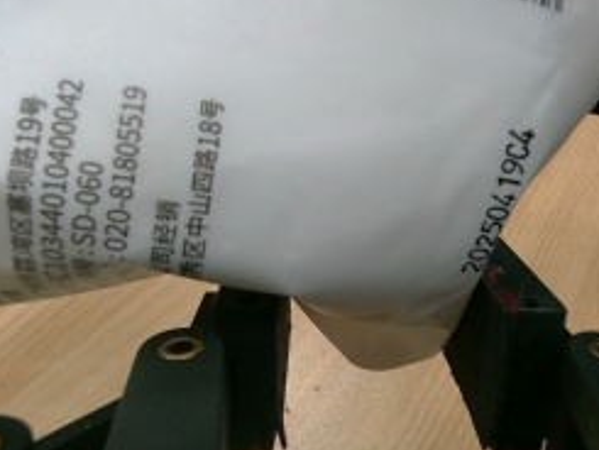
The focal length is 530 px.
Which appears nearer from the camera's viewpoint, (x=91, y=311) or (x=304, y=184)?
(x=304, y=184)

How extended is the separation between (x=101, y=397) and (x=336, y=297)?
14.6 centimetres

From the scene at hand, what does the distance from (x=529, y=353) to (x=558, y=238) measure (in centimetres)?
19.3

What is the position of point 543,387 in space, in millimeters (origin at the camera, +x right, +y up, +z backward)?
(33, -22, -71)

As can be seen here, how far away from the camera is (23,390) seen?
0.608ft

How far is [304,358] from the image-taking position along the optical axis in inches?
7.53

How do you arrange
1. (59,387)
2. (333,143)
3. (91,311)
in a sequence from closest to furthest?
(333,143) < (59,387) < (91,311)

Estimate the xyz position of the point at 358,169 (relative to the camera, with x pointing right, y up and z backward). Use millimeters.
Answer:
(6, 6, -55)

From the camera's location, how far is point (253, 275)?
0.060m

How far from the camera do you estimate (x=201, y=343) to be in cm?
6.7

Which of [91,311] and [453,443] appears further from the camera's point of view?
[91,311]

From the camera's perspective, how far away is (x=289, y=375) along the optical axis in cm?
18.5

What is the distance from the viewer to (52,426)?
173 mm

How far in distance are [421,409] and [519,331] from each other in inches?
4.51

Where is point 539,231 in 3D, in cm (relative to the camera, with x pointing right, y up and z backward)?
(11.2, -0.3, -24.5)

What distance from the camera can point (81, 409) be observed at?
0.581 ft

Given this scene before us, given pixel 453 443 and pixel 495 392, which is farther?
pixel 453 443

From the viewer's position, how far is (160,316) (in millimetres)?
211

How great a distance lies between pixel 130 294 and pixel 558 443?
185mm

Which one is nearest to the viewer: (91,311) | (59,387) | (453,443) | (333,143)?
(333,143)

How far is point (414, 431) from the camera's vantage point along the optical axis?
166mm

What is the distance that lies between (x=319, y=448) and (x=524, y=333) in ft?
0.367
